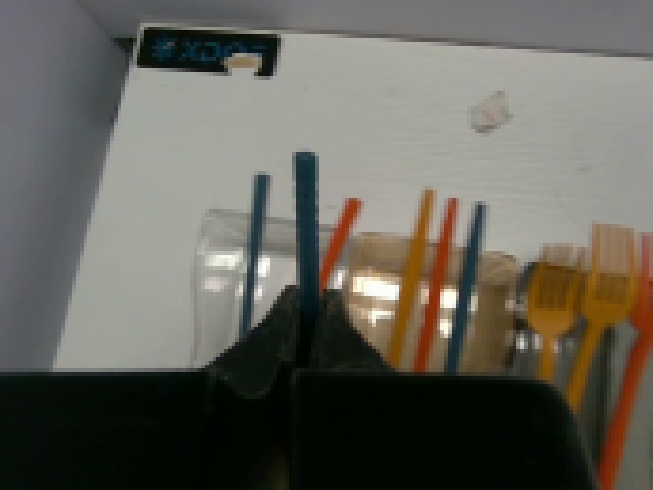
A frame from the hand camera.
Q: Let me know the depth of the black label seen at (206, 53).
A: 33.1 cm
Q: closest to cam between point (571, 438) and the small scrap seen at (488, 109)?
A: point (571, 438)
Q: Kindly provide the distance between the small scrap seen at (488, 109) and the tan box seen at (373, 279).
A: 14.0 cm
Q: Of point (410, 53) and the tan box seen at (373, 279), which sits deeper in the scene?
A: point (410, 53)
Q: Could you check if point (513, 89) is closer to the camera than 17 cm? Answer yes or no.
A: no
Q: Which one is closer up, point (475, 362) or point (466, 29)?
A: point (475, 362)
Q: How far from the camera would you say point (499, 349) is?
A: 22.5 cm
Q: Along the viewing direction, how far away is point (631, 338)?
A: 21.0 cm
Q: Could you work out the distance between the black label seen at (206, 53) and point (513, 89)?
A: 22.3 cm
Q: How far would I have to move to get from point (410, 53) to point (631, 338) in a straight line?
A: 22.5 cm
